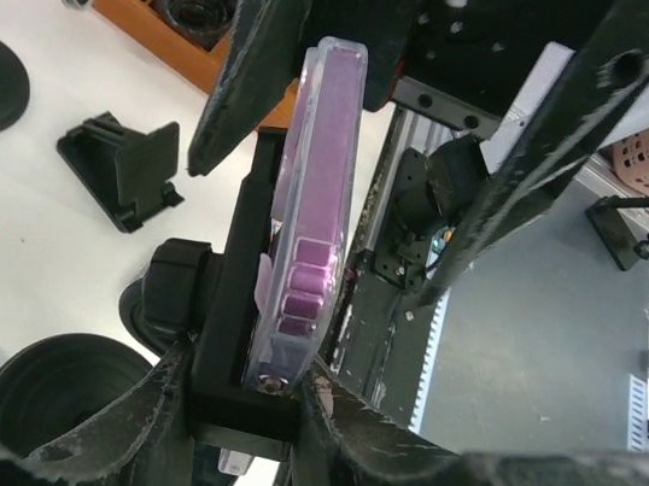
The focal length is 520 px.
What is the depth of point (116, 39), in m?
0.575
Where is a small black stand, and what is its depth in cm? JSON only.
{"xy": [124, 160], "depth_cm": 43.7}
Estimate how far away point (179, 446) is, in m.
0.096
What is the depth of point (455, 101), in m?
0.201
